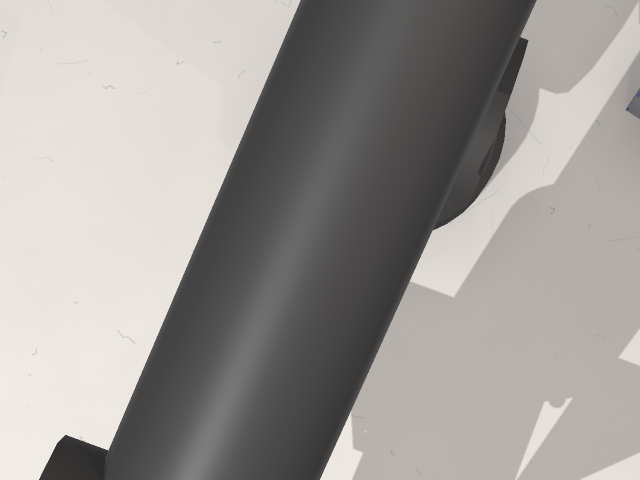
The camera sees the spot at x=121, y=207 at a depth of 1.24 meters.
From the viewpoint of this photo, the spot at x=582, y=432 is 1.24 meters away.
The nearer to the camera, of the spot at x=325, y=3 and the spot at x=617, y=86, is the spot at x=325, y=3.
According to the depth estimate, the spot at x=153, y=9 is 1.26 meters from the camera.
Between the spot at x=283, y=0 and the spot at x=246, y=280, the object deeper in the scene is the spot at x=283, y=0.
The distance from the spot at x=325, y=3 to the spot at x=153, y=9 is 0.54 meters.
